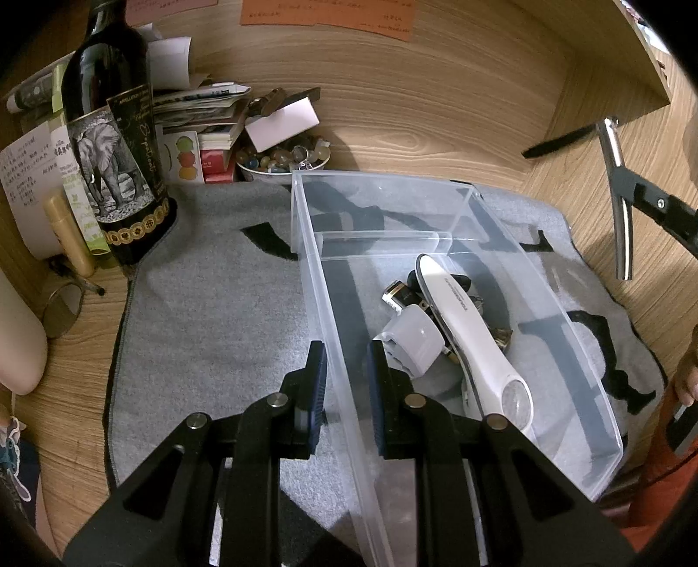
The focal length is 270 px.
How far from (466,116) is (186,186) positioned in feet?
1.291

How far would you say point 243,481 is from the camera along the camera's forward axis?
0.045 metres

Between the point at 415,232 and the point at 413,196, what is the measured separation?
4.1cm

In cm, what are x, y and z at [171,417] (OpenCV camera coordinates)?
(-11.1, 8.4, 12.4)

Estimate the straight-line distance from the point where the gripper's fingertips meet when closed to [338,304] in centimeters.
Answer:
7.4

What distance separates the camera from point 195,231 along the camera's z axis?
0.702ft

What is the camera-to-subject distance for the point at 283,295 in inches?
7.82

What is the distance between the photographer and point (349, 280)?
219 millimetres

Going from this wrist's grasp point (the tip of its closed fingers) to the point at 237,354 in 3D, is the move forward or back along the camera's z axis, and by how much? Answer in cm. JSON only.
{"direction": "forward", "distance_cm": 3.1}

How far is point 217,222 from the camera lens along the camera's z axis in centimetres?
22.9

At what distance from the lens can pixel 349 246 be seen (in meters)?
0.234

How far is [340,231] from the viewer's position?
22.2 cm

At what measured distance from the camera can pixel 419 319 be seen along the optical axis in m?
0.156

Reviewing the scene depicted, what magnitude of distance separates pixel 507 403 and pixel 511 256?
110 millimetres

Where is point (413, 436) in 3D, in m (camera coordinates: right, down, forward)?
(0.019, 0.045, 0.067)

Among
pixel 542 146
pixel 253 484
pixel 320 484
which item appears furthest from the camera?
pixel 542 146

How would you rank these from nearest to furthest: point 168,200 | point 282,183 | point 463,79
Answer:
point 168,200 < point 282,183 < point 463,79

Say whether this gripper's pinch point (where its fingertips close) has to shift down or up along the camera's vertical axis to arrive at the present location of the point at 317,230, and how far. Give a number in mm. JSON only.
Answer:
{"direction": "up", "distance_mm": 77}

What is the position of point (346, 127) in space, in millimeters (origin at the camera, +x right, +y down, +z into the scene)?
(-4, -209, 318)

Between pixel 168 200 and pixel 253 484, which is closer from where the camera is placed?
pixel 253 484

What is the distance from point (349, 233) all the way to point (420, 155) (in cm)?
24.1

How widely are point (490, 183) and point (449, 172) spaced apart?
102 mm

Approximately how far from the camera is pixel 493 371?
140 millimetres

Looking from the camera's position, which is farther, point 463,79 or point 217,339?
point 463,79

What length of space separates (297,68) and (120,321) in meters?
0.324

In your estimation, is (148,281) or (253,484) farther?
(148,281)

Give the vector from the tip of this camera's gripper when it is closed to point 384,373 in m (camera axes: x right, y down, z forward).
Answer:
(0.013, -0.002, -0.038)
